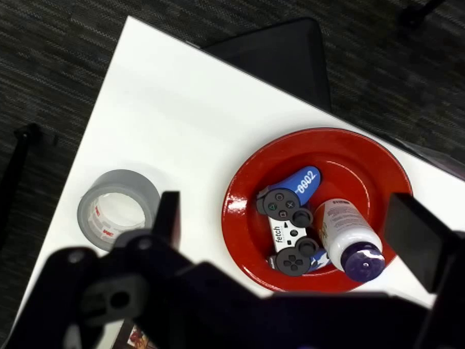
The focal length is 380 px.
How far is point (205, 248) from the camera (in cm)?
55.7
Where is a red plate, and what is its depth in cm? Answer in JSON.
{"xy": [363, 175], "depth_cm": 51.9}
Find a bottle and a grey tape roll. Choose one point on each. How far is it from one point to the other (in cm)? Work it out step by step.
Bottle: pixel (352, 243), depth ≈ 44.9 cm
Grey tape roll: pixel (123, 181), depth ≈ 48.9 cm
Gap in the image plane ≈ 29.3 cm
Depth gap = 48.9 - 44.9 = 4.0 cm
Total distance = sqrt(gap in the image plane^2 + depth gap^2) = sqrt(29.3^2 + 4.0^2) = 29.6 cm
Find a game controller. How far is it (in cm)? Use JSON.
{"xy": [282, 199], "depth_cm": 48.3}
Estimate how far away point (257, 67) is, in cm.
120.4
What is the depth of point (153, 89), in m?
0.483
